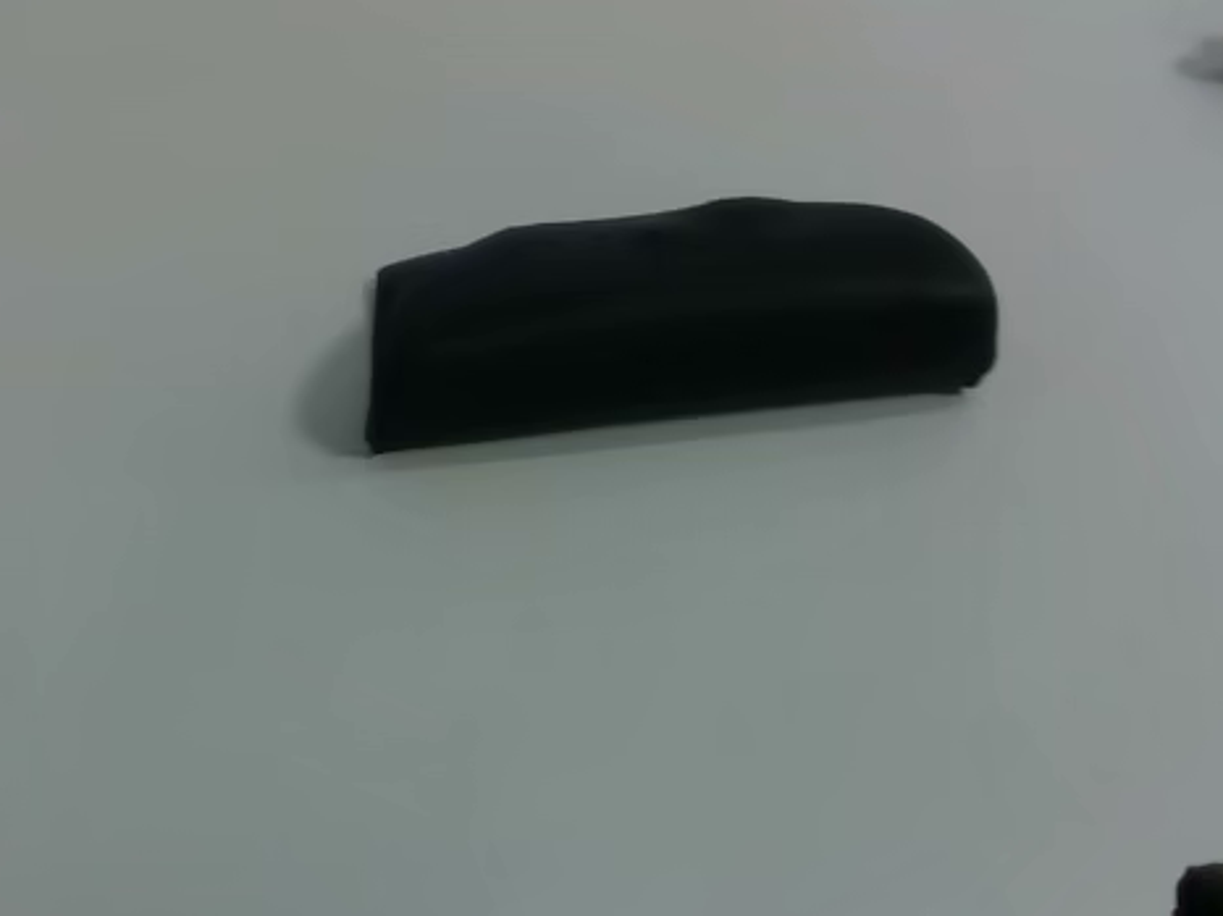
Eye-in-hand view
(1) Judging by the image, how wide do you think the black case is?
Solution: 5.9 centimetres
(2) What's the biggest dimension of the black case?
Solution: 18.7 centimetres
